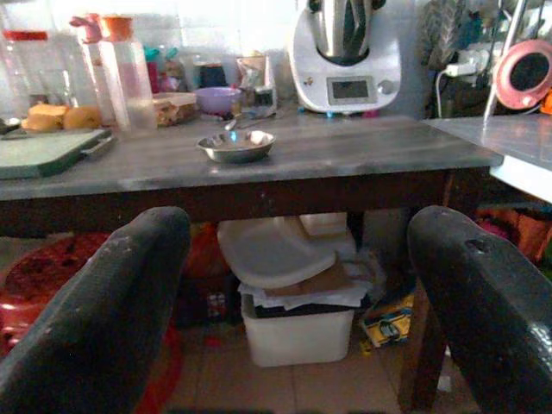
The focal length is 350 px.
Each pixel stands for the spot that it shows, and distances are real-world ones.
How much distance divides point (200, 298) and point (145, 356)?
111.0cm

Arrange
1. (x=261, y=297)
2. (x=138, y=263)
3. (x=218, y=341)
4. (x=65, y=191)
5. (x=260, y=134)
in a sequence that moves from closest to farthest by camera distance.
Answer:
(x=138, y=263), (x=65, y=191), (x=260, y=134), (x=261, y=297), (x=218, y=341)

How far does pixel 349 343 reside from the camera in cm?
105.4

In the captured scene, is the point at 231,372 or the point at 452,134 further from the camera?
the point at 231,372

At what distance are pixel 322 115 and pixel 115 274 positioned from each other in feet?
2.830

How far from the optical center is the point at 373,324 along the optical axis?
1.007 m

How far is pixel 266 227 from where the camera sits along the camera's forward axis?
3.771ft

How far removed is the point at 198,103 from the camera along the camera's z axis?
922 mm

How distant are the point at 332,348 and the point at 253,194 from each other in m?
0.622

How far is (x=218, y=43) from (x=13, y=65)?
0.562 m

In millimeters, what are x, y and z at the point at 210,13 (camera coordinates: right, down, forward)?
(-205, -555, 988)

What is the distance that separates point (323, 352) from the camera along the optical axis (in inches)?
38.23

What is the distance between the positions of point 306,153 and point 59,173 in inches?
15.91

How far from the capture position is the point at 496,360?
64mm

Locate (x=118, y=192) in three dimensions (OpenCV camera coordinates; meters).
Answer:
(-0.239, -0.023, 0.511)

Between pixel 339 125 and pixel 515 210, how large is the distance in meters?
0.663

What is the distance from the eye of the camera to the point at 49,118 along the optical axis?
80.0cm

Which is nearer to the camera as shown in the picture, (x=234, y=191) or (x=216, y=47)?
(x=234, y=191)

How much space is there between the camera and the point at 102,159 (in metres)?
0.621

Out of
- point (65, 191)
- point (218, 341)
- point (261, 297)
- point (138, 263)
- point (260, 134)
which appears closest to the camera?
point (138, 263)

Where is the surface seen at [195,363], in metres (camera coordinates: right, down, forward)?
(-0.252, 0.453, 1.019)

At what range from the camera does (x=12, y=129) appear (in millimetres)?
825

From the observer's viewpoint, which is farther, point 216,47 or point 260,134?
point 216,47
